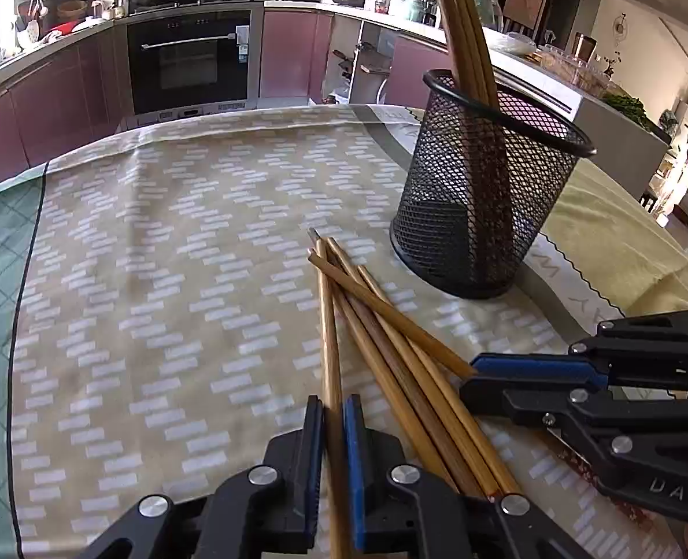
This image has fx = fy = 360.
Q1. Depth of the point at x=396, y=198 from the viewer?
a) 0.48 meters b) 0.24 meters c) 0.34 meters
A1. b)

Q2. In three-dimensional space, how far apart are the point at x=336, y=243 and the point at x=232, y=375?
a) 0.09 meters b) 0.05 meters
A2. a)

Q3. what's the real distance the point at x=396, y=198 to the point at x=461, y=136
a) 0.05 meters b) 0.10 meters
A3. b)

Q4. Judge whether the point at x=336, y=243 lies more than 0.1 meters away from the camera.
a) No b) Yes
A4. b)

